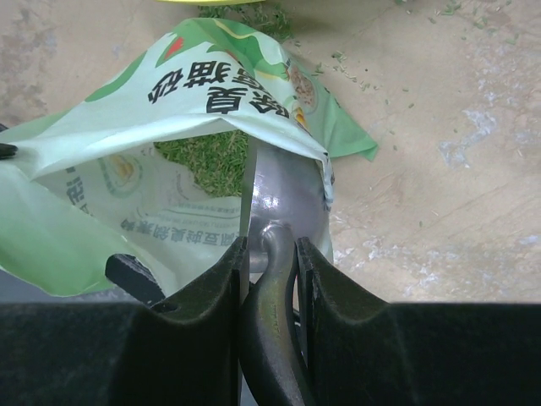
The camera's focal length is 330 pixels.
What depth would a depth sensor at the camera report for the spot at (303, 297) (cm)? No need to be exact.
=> 12
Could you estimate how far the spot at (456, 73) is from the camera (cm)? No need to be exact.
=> 31
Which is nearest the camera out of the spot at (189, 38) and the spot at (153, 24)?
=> spot at (189, 38)
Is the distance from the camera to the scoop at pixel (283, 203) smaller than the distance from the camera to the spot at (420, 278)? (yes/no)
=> Yes.
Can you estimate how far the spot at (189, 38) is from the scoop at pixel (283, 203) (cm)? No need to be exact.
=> 17
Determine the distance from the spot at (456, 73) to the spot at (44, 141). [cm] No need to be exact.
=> 34
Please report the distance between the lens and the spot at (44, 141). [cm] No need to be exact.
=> 18
